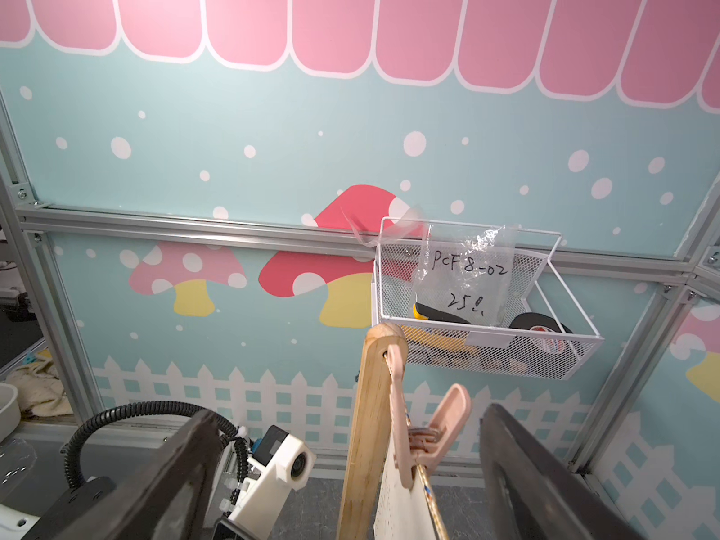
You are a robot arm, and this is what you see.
(1) How far away from the viewer does the surface at (446, 328) sit, in cm? No need to be exact.
Solution: ~34 cm
(2) Is the surface at (588, 522) further away from the camera than the surface at (1, 206)?
Solution: No
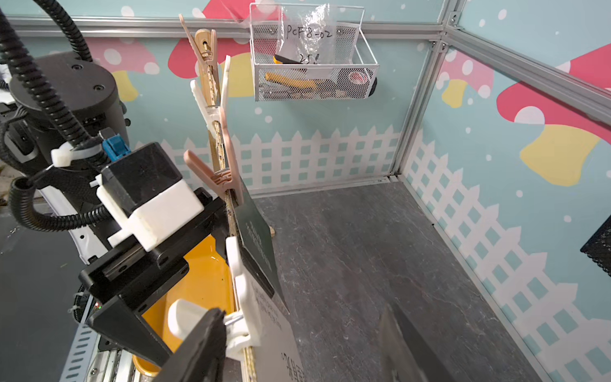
(3) How far away from the viewer does the surface at (53, 320) sit, in cm? No need to be exact.
Solution: ~53 cm
(4) Is the surface at (412, 36) further away from the camera than the surface at (584, 338)?
Solution: Yes
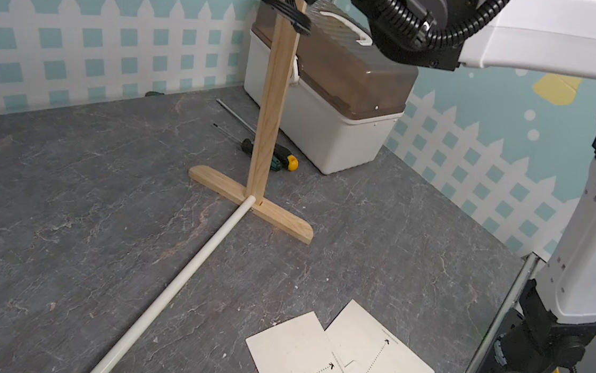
(5) How far away from the viewer does the surface at (148, 134) sit, in cm? No need to be exact.
Solution: ~64 cm
(6) Is the surface at (287, 283) further away from the camera than the surface at (392, 39)?
Solution: Yes
